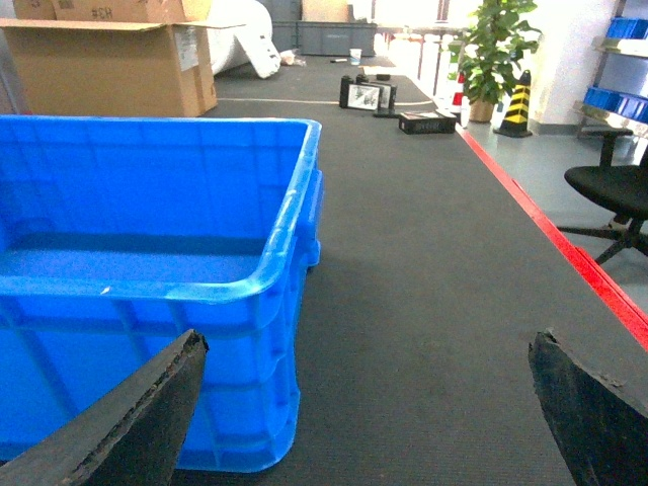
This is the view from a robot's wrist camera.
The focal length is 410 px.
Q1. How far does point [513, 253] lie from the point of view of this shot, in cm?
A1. 56.9cm

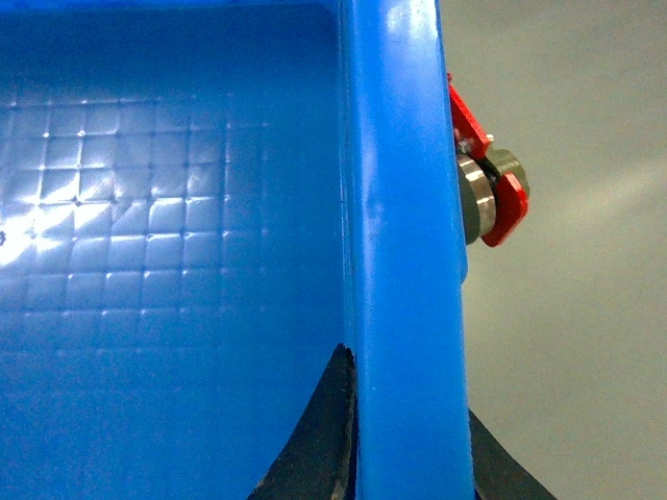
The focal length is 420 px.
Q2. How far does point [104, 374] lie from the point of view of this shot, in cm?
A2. 21.1cm

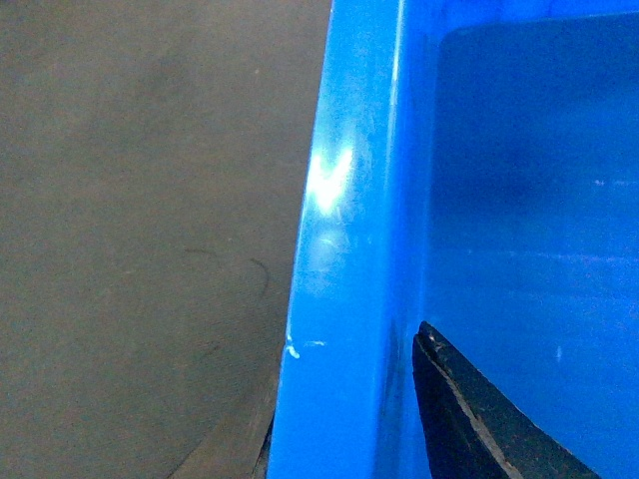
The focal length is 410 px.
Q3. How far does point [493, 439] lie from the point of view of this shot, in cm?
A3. 6.5cm

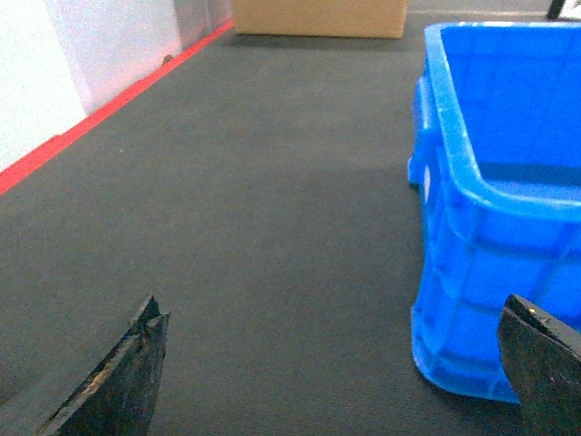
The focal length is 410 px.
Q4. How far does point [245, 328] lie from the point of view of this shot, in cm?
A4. 33.7cm

